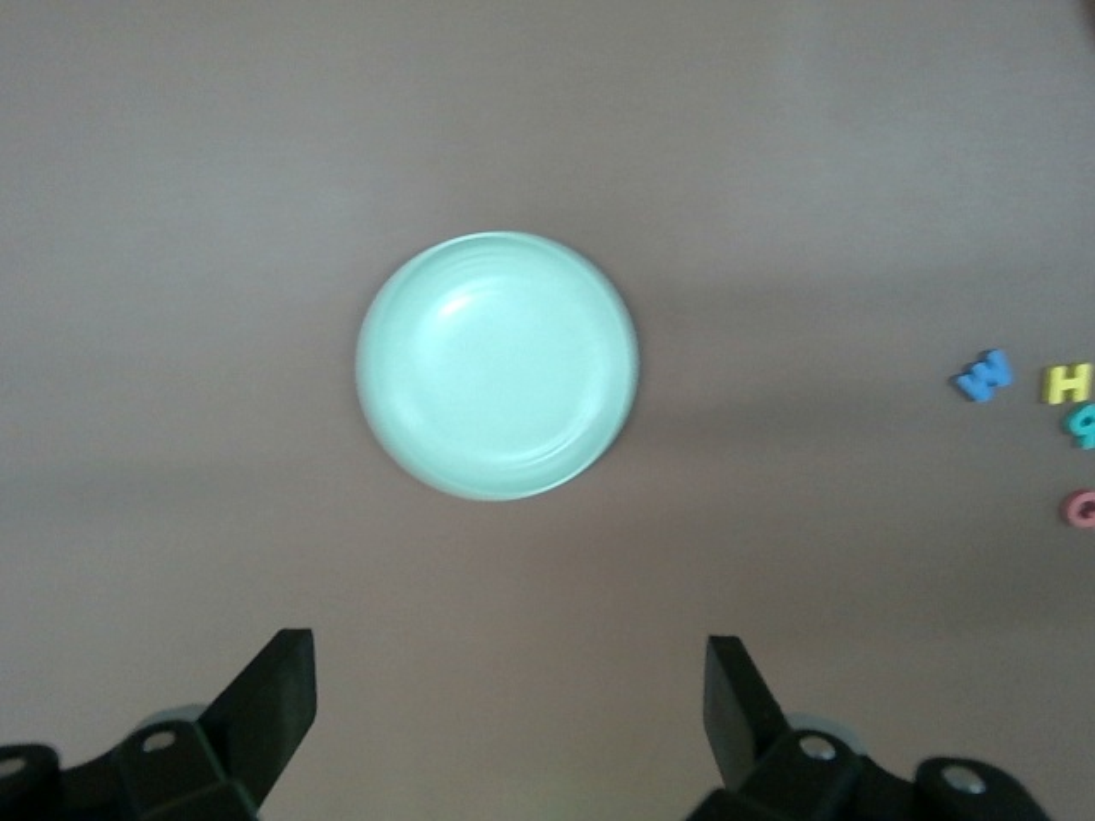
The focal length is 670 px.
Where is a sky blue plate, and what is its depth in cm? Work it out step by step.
Pixel: (500, 351)
Opposite edges: (356, 366), (637, 366)
Size in the image = 637 - 356 = 281 px
True size ≈ 20.5 cm
Depth = focal length × true size / size in the image = 670 × 20.5 / 281 = 48.9 cm
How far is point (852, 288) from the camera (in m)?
0.514
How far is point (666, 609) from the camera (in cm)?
56.8
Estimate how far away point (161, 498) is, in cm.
52.1
